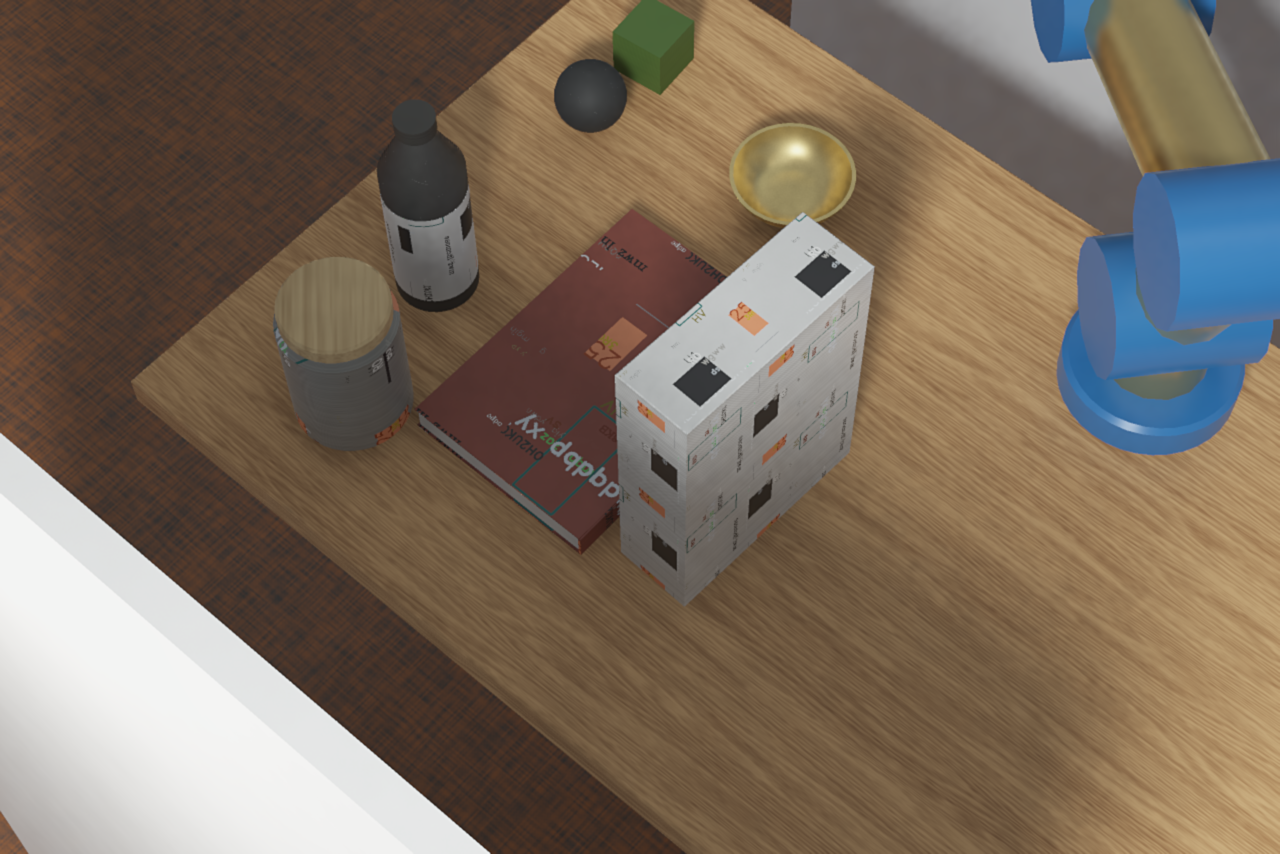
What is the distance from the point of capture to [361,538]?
1661 mm

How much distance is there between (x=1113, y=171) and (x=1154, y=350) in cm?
55.2

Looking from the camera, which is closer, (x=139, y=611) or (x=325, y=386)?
(x=139, y=611)

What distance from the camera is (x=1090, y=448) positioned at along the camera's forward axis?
169.3cm

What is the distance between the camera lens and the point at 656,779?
5.140ft

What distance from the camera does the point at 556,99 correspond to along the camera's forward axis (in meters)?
1.813

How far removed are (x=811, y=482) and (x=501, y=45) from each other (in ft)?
3.944

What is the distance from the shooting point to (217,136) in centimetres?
267.1

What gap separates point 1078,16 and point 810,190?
26.1cm

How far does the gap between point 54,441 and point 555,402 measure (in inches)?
37.61

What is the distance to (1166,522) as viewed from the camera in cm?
166.1

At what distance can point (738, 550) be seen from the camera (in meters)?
1.642

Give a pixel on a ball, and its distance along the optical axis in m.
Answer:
(590, 95), 1.796 m

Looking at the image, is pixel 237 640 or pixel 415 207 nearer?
pixel 237 640

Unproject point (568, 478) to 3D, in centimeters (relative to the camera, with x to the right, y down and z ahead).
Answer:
(-5.0, 3.6, 165.8)

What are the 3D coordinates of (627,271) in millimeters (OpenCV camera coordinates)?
(-9, -115, 1747)

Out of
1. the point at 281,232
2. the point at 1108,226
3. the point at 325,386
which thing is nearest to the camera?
the point at 325,386

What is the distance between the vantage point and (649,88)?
6.108 ft

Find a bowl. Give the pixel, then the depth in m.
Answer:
[792,174], 1.814 m
